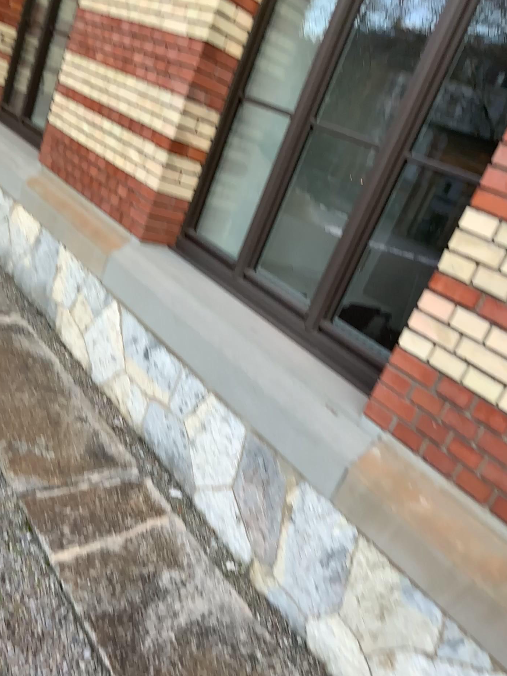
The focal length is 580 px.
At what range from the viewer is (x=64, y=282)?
144 inches

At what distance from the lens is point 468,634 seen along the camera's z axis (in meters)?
1.69

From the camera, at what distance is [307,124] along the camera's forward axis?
2704mm

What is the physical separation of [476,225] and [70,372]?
2348 millimetres

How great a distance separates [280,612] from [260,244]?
1.68 meters

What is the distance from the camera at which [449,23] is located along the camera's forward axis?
218 cm

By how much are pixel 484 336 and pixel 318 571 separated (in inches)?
40.1

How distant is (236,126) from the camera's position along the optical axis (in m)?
3.30

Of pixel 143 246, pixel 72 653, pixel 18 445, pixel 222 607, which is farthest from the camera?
pixel 143 246

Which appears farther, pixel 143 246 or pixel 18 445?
pixel 143 246

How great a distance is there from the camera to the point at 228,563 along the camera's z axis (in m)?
2.36

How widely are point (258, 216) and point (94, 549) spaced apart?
1.66m

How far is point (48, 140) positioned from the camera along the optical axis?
4.17 meters

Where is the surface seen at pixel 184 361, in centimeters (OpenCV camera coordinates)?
(-32, 11, 270)

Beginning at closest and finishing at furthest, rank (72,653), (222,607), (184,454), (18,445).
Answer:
(72,653)
(222,607)
(18,445)
(184,454)

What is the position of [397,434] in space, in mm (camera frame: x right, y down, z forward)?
(499, 337, 2019)

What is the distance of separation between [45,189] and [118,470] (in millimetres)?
2304

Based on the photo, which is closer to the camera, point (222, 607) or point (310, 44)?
point (222, 607)

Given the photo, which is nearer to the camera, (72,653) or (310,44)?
(72,653)

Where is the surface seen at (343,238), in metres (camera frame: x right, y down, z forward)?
(0.38, -0.43, 2.50)

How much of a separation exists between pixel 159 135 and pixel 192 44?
0.48 meters

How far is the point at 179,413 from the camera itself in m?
2.72

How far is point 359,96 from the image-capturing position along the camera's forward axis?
15.1 ft
